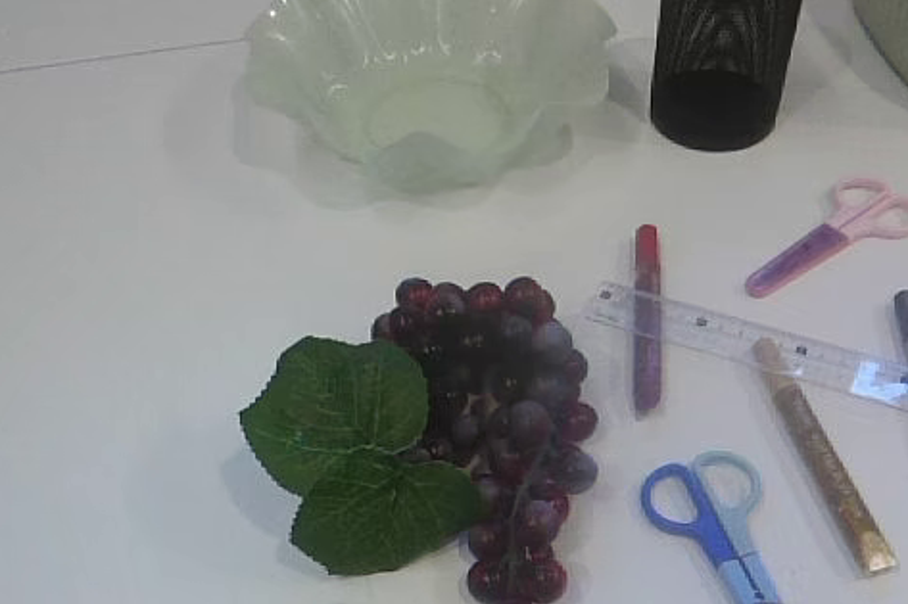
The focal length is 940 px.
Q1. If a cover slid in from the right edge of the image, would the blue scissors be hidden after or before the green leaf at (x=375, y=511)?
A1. before

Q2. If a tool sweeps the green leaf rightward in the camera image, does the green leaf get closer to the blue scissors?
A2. yes

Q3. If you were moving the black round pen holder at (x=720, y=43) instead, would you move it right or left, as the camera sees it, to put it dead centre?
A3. left

